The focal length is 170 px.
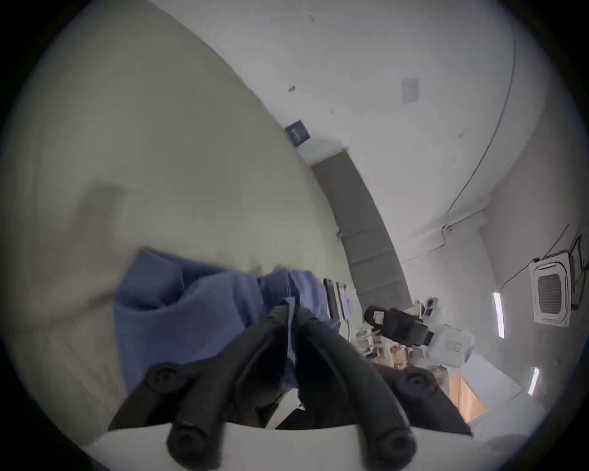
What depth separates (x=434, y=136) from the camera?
3.796ft

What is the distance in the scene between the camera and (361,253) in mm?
905

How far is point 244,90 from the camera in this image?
20.47 inches

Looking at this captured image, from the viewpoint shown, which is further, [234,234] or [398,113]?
[398,113]

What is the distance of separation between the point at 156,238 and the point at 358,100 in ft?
4.143

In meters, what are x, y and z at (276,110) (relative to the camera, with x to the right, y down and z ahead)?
(-0.110, -0.746, 0.854)

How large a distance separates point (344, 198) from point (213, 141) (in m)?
0.921

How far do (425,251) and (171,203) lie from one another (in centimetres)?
572.1

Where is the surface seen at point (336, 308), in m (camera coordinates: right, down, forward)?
(0.145, 0.250, 0.563)

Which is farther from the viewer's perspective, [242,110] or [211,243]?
[242,110]

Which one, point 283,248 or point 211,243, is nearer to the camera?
point 211,243

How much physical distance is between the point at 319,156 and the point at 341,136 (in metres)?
0.233

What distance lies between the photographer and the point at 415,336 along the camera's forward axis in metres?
0.203

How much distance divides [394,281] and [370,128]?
43.17 inches

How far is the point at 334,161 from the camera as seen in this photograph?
3.825ft

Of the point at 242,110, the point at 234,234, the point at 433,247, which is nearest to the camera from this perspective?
the point at 234,234

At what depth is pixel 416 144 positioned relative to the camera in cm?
126.4

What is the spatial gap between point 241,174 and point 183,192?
0.494ft

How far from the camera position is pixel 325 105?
2.873 feet

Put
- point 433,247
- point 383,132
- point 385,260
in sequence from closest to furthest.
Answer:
1. point 385,260
2. point 383,132
3. point 433,247

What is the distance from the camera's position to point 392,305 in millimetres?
764

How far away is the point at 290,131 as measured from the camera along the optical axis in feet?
3.355

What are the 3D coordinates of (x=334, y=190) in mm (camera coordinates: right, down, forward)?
(259, -295, 1085)
